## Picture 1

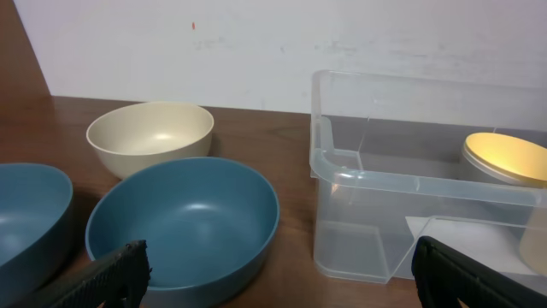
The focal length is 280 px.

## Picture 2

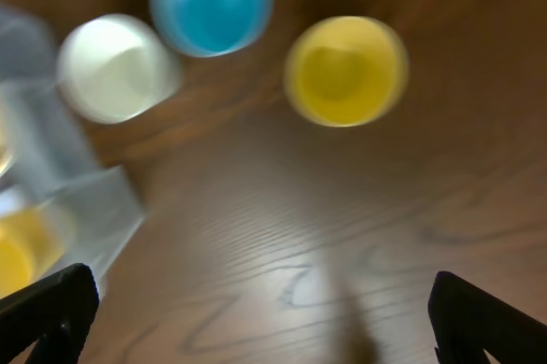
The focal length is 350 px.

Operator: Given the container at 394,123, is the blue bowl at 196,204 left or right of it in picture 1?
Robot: Left.
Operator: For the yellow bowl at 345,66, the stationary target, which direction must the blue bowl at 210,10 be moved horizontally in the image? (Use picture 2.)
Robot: Right.
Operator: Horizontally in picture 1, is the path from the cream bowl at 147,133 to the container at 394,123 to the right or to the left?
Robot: Right.
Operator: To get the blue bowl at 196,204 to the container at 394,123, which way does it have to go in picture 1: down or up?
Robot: Up.
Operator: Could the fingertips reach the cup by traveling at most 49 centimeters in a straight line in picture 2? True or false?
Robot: True.
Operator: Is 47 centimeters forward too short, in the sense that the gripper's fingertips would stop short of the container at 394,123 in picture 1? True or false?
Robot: False.
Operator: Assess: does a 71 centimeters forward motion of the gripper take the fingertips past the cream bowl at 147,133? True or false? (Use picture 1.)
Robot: True.
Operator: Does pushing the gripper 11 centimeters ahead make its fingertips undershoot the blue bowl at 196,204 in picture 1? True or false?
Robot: True.
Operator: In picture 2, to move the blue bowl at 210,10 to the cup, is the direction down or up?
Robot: Down.
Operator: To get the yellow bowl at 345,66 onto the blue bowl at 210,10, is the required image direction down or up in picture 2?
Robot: Up.
